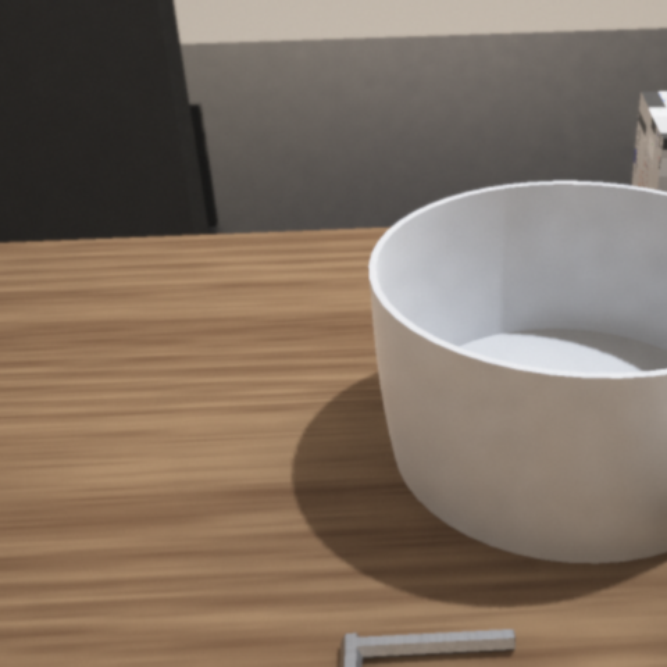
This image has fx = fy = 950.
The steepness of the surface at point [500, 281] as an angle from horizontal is 85 deg.
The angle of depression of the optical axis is 31 deg.
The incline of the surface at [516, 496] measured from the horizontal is 85 deg.
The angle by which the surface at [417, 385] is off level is 88 deg.
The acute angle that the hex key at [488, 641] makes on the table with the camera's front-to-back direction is 86 deg.
